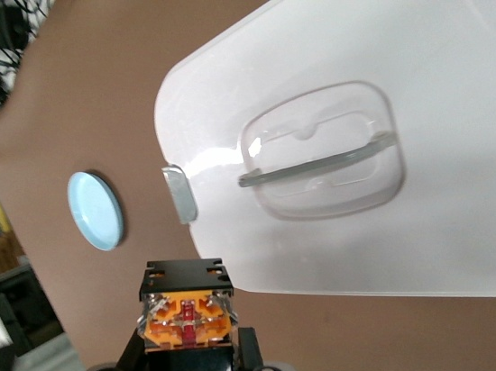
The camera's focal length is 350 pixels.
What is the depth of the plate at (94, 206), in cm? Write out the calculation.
Physical span ≈ 18.4 cm
Opposite edges: (77, 173), (114, 247)
Apparent span = √((114 − 77)² + (247 − 173)²) = 83 px
Distance from the camera = focal length × physical span ÷ apparent span = 350 × 18.4 ÷ 83 = 77.6 cm
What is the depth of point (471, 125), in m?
0.203
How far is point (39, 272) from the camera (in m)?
1.171
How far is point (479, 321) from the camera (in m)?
0.372
